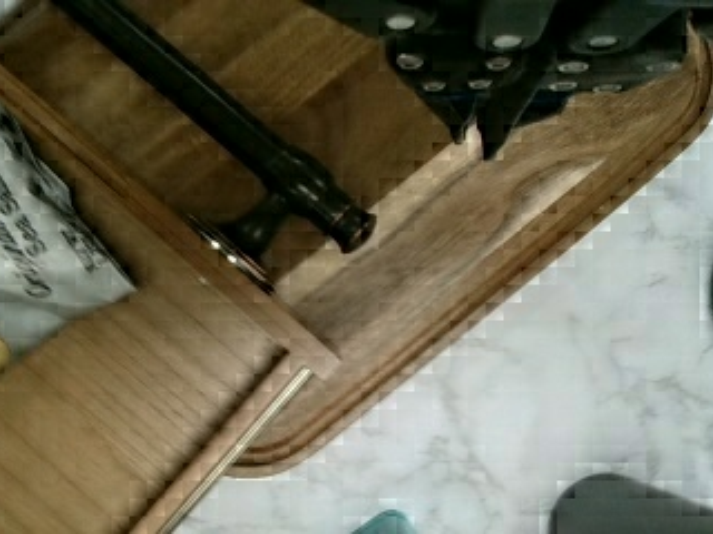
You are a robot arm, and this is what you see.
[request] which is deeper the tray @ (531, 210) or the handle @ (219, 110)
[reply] tray
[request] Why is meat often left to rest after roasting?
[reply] To help it keep its juices
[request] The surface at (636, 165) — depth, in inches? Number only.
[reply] 15.9
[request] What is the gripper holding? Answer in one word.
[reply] Nothing
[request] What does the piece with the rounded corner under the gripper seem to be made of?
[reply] Brown grained wood
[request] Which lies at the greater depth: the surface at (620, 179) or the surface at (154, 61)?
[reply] surface at (620, 179)
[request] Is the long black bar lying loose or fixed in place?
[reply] The bar is fixed in place by a mount on the side of the wooden piece.
